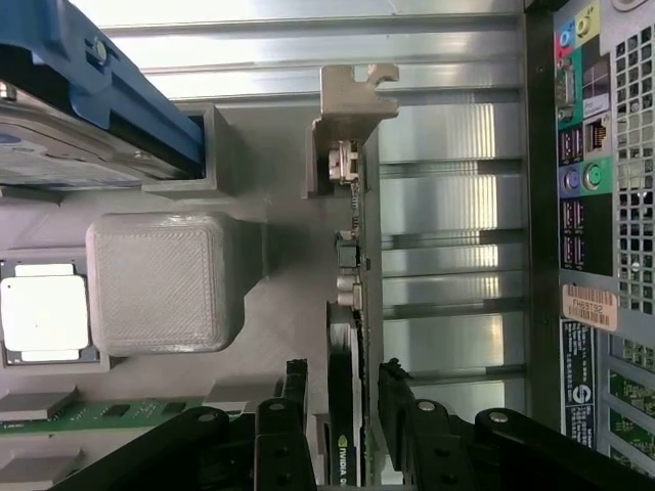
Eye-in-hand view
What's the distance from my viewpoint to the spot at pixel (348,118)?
0.101 metres

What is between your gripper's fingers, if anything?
A graphics card with NVIDIA lettering on its edge is between my fingers.

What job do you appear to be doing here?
I appear to be handling computer parts, perhaps to assemble or take apart a desktop PC.

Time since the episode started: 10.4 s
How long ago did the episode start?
10.4 seconds ago

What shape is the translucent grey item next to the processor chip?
It is roughly a square block with rounded corners.

